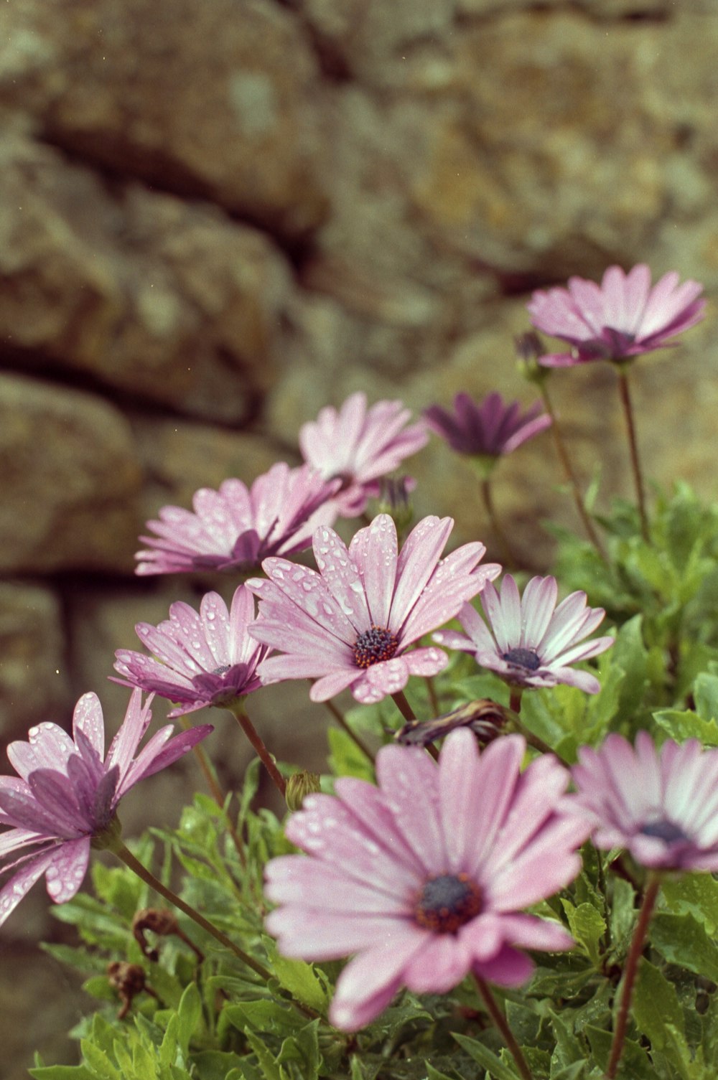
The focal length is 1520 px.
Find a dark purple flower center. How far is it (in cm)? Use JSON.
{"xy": [448, 903], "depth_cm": 27.2}
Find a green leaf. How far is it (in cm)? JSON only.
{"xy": [655, 1005], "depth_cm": 33.3}
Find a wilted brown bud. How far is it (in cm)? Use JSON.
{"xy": [459, 717], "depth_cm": 30.2}
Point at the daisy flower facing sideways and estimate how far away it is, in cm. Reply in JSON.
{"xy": [426, 872], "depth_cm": 28.2}
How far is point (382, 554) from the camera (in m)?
0.343
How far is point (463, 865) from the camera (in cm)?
28.2
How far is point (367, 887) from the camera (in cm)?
27.2
